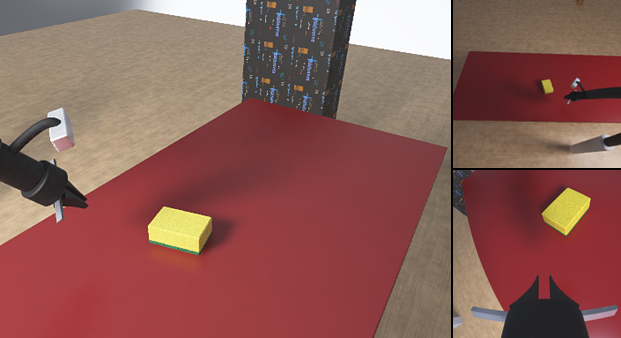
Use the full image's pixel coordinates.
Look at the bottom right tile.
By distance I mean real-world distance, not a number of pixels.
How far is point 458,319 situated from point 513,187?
1502 millimetres

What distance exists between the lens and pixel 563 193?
0.23 metres

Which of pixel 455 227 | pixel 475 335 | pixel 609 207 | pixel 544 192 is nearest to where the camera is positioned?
pixel 609 207

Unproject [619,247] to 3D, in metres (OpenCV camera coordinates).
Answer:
(0.173, -0.014, 0.197)

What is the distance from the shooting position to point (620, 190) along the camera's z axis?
22.8 centimetres

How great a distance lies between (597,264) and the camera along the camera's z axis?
0.20m

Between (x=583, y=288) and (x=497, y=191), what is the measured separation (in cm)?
39.6

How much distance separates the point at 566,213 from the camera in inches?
8.22

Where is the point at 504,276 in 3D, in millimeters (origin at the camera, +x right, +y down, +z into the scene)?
(-76, 50, 252)

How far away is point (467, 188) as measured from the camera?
0.45 m

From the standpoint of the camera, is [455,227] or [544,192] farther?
[455,227]

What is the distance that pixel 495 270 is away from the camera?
10.33 inches

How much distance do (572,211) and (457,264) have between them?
1589mm

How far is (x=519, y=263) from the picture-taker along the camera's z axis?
249 millimetres

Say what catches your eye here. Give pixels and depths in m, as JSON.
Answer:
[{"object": "sponge", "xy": [566, 211], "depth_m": 0.210}]

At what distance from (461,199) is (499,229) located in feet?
4.71

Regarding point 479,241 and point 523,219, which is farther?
point 479,241

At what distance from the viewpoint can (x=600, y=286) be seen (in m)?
0.19
